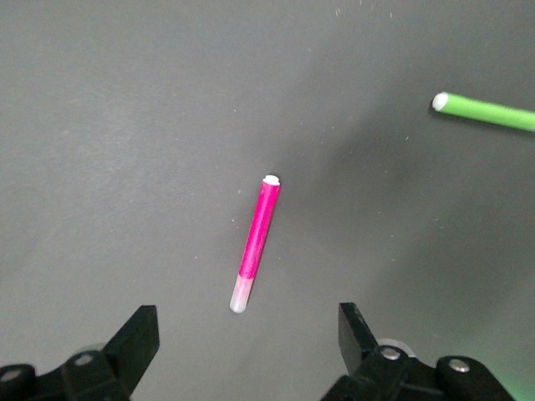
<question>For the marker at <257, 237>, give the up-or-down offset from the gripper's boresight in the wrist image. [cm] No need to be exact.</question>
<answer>up: 2</answer>
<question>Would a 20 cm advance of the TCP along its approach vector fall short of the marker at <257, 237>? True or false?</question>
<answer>False.</answer>
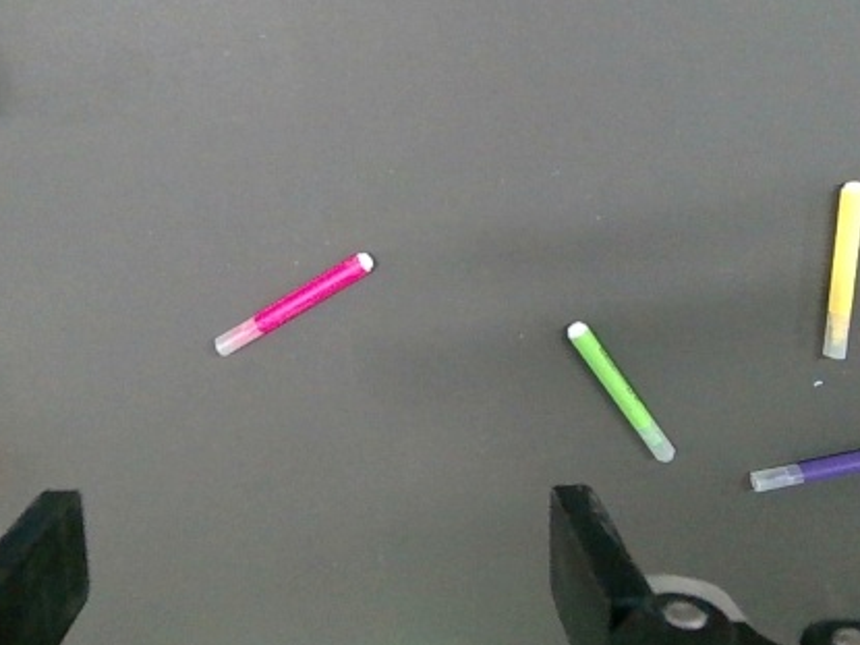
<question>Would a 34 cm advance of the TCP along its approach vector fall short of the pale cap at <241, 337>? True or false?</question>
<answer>True.</answer>
